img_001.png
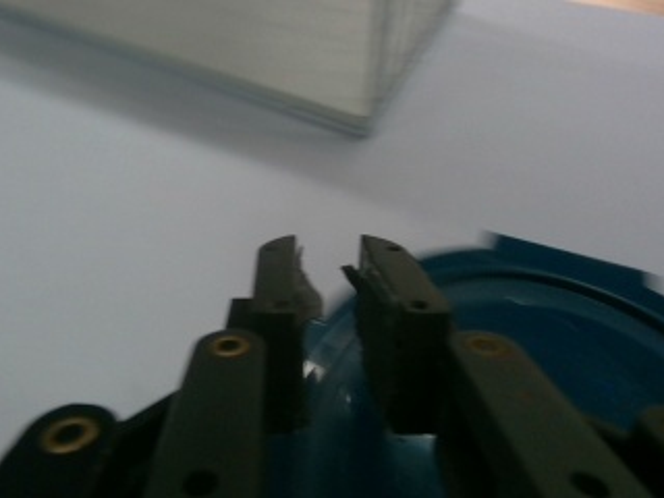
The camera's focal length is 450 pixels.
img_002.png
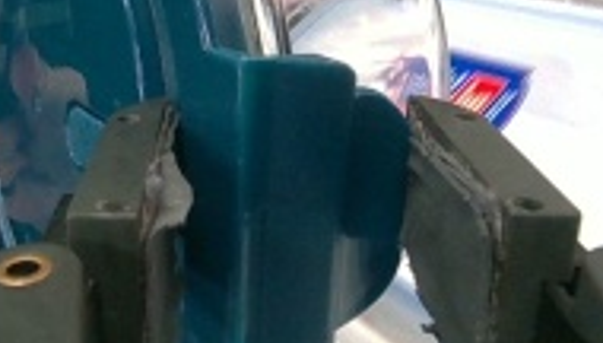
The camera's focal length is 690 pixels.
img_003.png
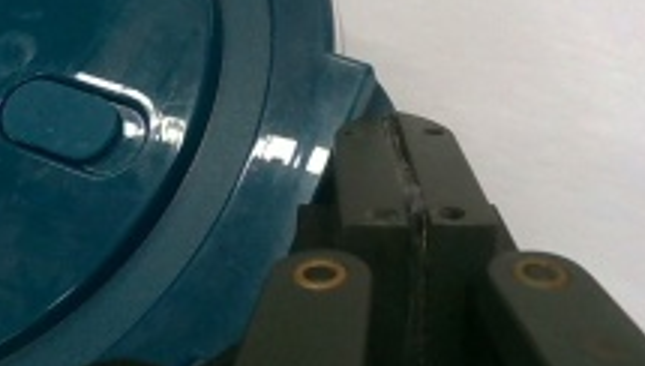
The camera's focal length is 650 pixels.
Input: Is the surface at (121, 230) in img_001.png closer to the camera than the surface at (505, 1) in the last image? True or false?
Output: false
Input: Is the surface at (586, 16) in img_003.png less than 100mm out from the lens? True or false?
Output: false
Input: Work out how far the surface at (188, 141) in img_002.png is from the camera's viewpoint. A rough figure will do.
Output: 97mm
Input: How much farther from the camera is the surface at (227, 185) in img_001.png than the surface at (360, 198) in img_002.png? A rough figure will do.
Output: 162mm
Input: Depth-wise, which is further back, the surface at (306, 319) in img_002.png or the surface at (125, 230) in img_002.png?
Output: the surface at (306, 319) in img_002.png
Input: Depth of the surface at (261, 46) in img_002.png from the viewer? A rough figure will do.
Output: 93mm
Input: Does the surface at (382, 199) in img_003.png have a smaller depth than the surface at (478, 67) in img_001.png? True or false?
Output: true
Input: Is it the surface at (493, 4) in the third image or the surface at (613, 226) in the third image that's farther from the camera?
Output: the surface at (493, 4) in the third image
